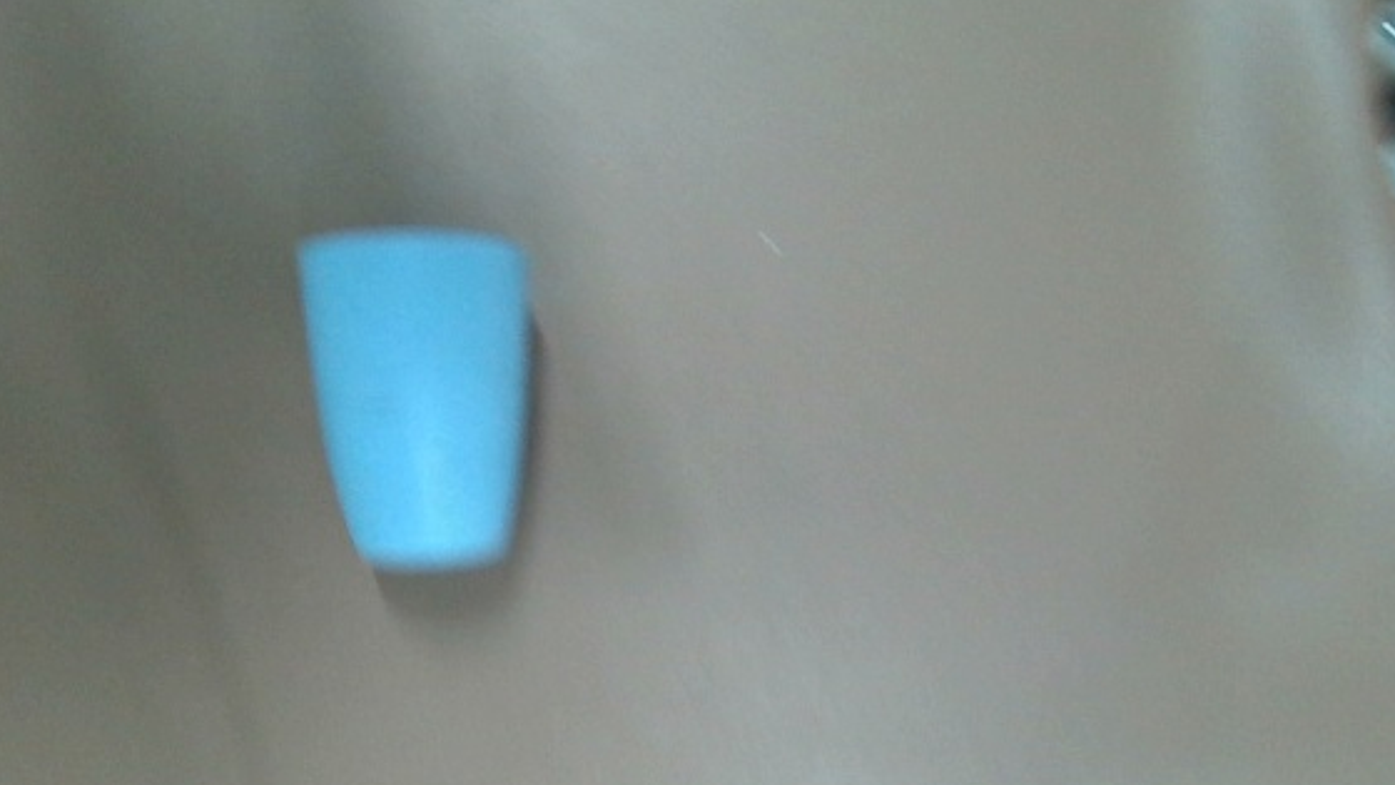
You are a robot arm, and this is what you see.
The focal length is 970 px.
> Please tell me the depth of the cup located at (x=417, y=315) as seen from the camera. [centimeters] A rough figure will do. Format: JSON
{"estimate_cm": 29}
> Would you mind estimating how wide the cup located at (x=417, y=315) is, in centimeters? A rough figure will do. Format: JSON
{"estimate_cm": 7}
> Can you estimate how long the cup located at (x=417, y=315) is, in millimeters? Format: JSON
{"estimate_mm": 107}
